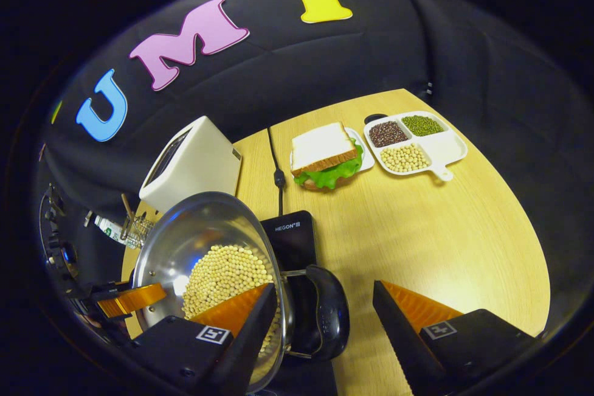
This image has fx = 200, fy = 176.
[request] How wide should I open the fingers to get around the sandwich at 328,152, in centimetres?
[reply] Close to 11.0 cm.
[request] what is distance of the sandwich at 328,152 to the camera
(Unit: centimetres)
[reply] I'd estimate 28.5 cm.
